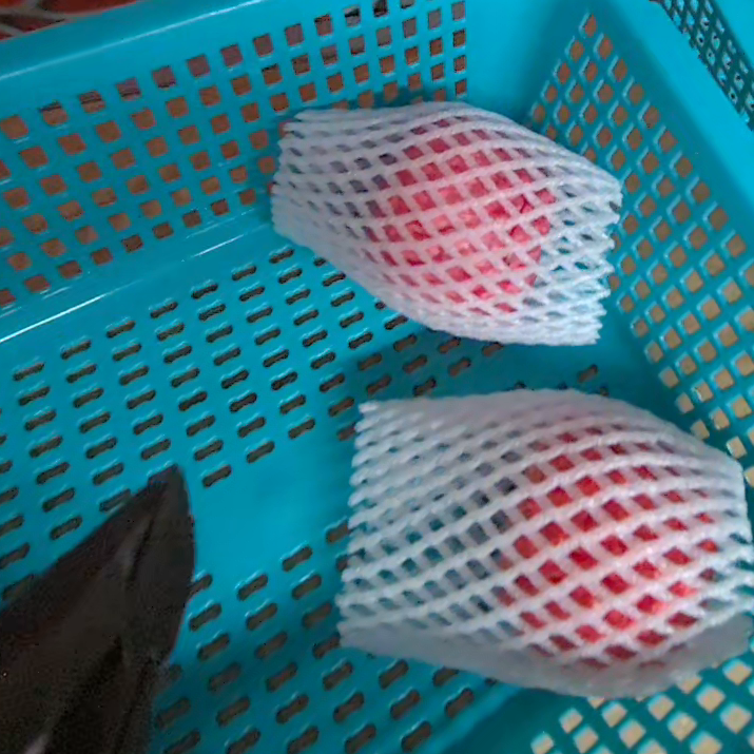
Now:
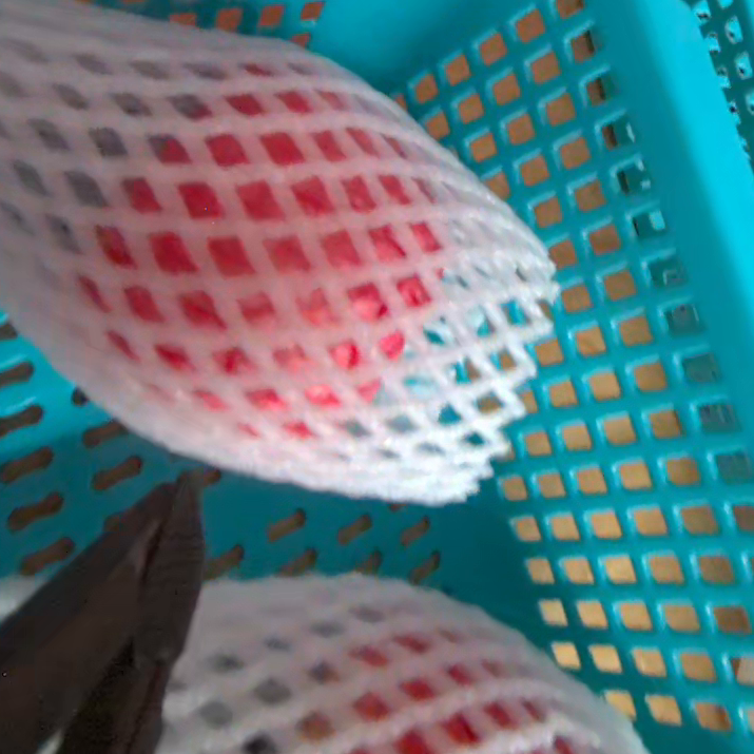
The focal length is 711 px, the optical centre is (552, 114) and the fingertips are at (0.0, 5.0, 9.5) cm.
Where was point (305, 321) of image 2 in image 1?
[488, 249]
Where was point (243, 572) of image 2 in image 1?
[480, 393]
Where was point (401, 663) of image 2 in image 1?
[556, 426]
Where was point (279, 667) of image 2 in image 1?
[492, 434]
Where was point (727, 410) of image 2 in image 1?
[739, 241]
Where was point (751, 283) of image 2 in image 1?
[727, 156]
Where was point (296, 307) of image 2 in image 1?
[483, 243]
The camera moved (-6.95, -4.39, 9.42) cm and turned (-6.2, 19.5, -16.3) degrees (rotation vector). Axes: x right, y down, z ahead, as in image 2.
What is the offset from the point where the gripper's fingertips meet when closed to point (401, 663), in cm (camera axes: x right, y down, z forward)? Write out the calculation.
In image 1: (556, 426)
Lens distortion: small
Without the rotation = (556, 426) rotated by (6.2, -19.5, 16.3) degrees = (230, 312)
Parallax in y = 312 − 663 = -351 px
Pixels from centre = 312 − 114 = 198 px
Depth = (focal length × move down − pixels from centre × move ahead) ÷ parallax = (711 × (-4.39) − 198 × 9.42) ÷ (-351) = (-3121.29 − 1865.16) ÷ (-351) = -4986.45 ÷ (-351) = 14.2 cm
Right of the camera ≈ -3.0 cm
Down from the camera ≈ 10.3 cm
Offset = (right, down, depth) − fingertips = (-3.0, 10.3, 14.2) − (0.0, 5.0, 9.5) = (-3.0, 5.3, 4.7) cm
Between the fingers? no
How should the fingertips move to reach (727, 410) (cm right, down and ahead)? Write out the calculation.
In image 1: (739, 241)
Lens distortion: small
Without the rotation = (739, 241) rotated by (6.2, -19.5, 16.3) degrees = (464, 173)
Parallax in x = 464 − 727 = -263 px
Pixels from centre = 464 − 552 = -88 px
Depth = (focal length × move right − pixels from centre × move ahead) ÷ parallax = (711 × (-6.95) − (-88) × 9.42) ÷ (-263) = (-4941.45 − (-828.96)) ÷ (-263) = -4112.49 ÷ (-263) = 15.6 cm
Right of the camera ≈ 3.8 cm
Down from the camera ≈ 6.1 cm
Offset = (right, down, depth) − fingertips = (3.8, 6.1, 15.6) − (0.0, 5.0, 9.5) = (3.8, 1.1, 6.1) cm
Between the fingers? no
